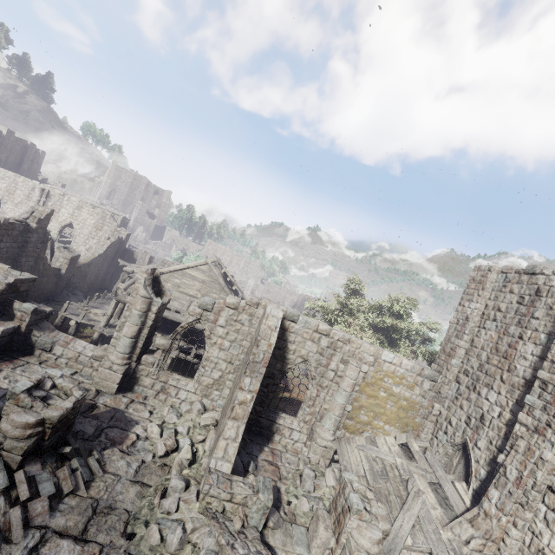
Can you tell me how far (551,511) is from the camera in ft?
27.7

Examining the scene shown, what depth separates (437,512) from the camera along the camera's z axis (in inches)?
399

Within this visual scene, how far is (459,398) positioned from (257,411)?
9450 millimetres

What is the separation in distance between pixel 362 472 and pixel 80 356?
13123mm

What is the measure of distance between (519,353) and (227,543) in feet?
40.3

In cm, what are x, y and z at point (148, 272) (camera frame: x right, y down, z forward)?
(-564, -21, 1215)

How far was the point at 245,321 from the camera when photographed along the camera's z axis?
42.1 feet

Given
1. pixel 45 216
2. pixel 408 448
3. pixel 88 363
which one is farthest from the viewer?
pixel 45 216

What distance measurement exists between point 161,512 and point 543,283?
51.8ft

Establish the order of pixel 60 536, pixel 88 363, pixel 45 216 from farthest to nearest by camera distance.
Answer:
1. pixel 45 216
2. pixel 88 363
3. pixel 60 536

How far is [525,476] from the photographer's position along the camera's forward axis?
8930 mm

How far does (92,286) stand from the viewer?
31.9m

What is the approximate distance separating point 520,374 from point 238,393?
1087cm

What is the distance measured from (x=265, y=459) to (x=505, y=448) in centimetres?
898

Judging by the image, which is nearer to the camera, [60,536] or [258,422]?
[60,536]

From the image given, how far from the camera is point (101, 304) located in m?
21.0

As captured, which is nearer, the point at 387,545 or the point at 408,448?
the point at 387,545

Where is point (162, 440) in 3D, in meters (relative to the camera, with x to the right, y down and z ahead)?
(-4.06, 5.74, 9.80)

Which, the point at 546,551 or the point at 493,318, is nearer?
the point at 546,551

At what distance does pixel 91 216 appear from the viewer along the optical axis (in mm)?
33625

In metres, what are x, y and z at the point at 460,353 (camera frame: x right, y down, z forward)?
(8.96, 3.73, 13.62)

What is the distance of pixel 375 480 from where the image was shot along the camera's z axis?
11148 mm

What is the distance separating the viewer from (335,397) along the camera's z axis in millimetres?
13031
